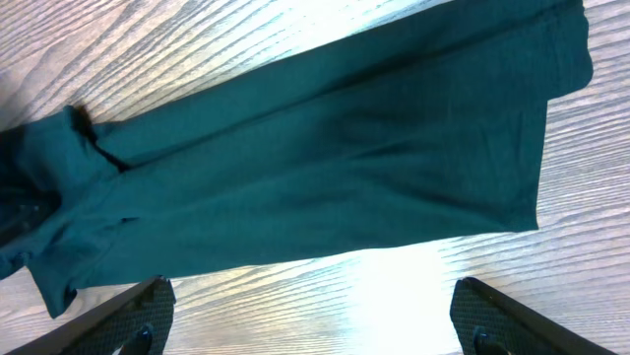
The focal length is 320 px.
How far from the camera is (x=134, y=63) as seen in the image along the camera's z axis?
284 mm

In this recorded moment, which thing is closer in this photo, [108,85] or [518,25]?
[518,25]

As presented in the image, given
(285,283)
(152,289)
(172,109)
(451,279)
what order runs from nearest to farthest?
(152,289)
(172,109)
(451,279)
(285,283)

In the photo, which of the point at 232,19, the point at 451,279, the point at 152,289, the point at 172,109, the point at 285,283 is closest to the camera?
the point at 152,289

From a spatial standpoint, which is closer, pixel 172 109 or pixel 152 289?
pixel 152 289

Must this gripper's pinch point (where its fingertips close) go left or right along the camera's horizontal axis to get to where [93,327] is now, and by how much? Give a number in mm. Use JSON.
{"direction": "left", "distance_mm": 43}

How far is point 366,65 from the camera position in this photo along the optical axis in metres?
0.247

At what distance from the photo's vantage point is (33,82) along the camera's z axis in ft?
1.030

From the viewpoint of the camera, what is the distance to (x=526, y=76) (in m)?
0.229

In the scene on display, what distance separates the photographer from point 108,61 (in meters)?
0.288

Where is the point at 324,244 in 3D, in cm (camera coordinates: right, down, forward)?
(1.2, 6.9, 32.3)

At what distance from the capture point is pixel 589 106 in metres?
0.230

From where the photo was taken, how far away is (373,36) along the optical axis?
23.7cm

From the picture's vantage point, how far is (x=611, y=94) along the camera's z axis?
0.224 meters

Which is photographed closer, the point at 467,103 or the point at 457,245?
the point at 467,103

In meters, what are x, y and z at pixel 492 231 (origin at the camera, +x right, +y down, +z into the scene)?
(0.158, 0.048, 0.277)

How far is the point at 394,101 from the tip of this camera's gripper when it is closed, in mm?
197

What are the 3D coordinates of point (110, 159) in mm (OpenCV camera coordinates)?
(-203, -17, 320)

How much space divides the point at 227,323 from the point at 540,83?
428 millimetres

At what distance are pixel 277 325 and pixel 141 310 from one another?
0.362 m

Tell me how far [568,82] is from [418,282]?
0.219 metres

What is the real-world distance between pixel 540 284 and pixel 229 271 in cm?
32.6

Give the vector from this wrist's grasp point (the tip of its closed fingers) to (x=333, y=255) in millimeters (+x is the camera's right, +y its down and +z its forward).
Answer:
(22, 49, 241)

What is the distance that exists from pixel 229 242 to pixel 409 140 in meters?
0.211

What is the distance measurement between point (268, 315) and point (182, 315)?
0.128m

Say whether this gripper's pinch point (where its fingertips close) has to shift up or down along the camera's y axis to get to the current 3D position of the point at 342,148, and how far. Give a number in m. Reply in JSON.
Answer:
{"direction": "up", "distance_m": 0.059}

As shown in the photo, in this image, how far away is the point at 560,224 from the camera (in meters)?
0.274
